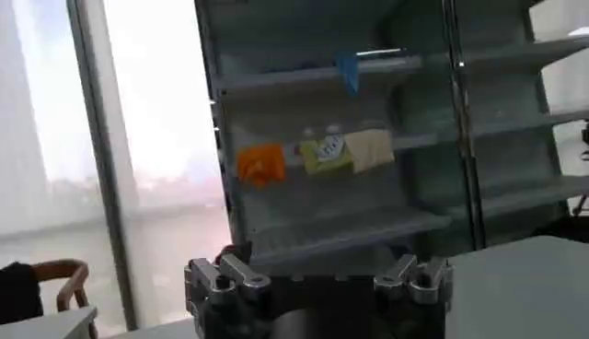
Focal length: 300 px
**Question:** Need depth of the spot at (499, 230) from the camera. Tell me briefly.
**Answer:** Somewhere near 1.68 meters.

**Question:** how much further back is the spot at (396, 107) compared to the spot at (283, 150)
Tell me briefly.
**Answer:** About 0.36 meters further away.

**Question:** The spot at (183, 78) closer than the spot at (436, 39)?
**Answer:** No

